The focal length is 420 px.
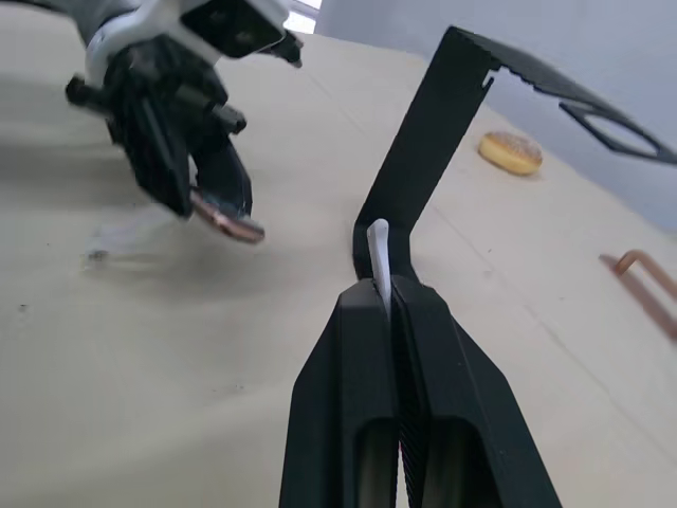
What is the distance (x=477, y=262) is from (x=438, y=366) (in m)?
0.342

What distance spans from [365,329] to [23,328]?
21.2 centimetres

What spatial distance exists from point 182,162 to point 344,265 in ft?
0.536

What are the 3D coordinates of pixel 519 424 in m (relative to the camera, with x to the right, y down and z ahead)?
(0.026, 0.025, 0.060)

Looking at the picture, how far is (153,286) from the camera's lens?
24.8 cm

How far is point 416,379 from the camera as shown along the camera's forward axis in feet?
0.207

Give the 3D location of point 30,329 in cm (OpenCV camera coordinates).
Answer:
(-15.3, 3.7, 20.8)

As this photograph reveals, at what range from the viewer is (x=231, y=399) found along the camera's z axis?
0.701 feet

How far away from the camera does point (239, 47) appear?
0.224 m

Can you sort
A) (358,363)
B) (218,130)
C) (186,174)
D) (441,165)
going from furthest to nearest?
(441,165), (218,130), (186,174), (358,363)

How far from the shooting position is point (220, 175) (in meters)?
0.234

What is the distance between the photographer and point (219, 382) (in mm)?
218

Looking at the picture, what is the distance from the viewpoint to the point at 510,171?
59.5cm

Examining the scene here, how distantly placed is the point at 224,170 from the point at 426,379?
199 mm

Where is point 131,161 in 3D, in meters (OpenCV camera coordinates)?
(-0.097, -0.044, 0.197)

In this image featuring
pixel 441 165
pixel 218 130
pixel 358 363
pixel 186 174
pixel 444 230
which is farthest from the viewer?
pixel 444 230

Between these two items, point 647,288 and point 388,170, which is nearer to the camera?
point 388,170

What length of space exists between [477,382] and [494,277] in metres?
0.335

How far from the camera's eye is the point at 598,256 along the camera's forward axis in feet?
1.597

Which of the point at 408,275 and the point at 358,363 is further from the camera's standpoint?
the point at 408,275

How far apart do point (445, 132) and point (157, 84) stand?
182 mm

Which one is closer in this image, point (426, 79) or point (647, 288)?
point (426, 79)

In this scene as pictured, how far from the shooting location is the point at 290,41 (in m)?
0.242
